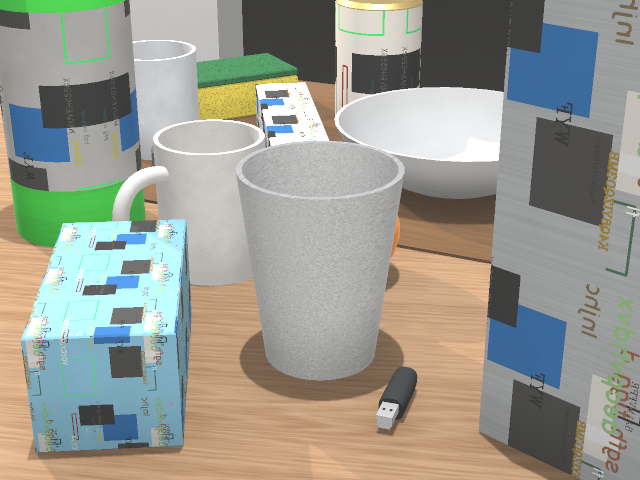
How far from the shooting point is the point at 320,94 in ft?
3.307

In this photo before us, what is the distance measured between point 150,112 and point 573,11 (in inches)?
19.06

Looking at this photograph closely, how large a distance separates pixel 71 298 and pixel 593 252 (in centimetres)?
23.9

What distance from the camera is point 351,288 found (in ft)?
1.690

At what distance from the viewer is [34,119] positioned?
655 mm

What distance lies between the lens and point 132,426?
481 millimetres

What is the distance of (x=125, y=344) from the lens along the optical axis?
0.463m

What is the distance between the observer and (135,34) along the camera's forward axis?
2104mm

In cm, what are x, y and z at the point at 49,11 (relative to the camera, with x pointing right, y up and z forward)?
(-16.2, 13.7, 62.6)

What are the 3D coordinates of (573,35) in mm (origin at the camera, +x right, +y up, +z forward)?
(97, 78, 400)

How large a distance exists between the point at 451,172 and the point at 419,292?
11.4cm

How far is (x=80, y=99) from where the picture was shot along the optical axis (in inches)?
25.66

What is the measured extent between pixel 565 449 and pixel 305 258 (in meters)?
0.148

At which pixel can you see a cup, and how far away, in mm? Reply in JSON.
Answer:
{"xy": [320, 251], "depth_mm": 500}

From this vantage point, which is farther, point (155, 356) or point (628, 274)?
point (155, 356)

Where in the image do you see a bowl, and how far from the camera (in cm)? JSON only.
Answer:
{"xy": [433, 135], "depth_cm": 85.1}

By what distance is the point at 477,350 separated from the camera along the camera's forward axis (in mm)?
568

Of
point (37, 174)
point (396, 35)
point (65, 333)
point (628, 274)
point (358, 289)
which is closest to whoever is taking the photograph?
point (628, 274)

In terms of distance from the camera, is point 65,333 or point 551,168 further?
point 65,333
